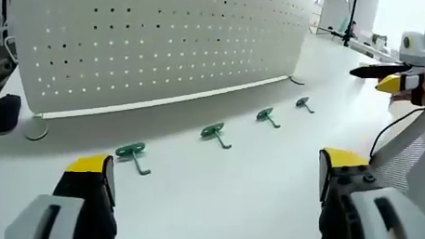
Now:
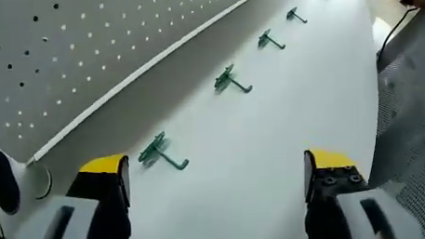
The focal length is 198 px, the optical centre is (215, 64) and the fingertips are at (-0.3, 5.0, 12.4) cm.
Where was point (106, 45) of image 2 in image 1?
[135, 70]
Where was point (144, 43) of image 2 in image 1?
[163, 83]
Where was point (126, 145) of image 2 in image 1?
[113, 143]
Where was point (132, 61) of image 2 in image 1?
[148, 93]
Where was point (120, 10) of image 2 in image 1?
[154, 51]
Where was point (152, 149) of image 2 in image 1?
[129, 152]
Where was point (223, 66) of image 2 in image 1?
[215, 122]
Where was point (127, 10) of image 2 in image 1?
[159, 53]
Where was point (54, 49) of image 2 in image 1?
[98, 53]
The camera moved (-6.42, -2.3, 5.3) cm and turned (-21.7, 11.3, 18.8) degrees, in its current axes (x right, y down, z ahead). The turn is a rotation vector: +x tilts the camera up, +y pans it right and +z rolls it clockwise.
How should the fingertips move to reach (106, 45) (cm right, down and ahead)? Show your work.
Same point in image 1: (135, 70)
Lens distortion: too large to triangulate
Depth by eye ≈ 22.1 cm
Right of the camera ≈ -13.7 cm
Down from the camera ≈ -2.4 cm
From the fingertips = (right, down, depth) - fingertips = (-13.7, -2.4, 22.1) - (-0.3, 5.0, 12.4) = (-13.4, -7.4, 9.7) cm
Between the fingers? no
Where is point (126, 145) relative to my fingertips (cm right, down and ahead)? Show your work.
Same point in image 1: (113, 143)
Lens distortion: too large to triangulate
Depth by eye ≈ 20.2 cm
Right of the camera ≈ -10.4 cm
Down from the camera ≈ 9.6 cm
From the fingertips = (right, down, depth) - fingertips = (-10.4, 9.6, 20.2) - (-0.3, 5.0, 12.4) = (-10.1, 4.6, 7.8) cm
Between the fingers? no
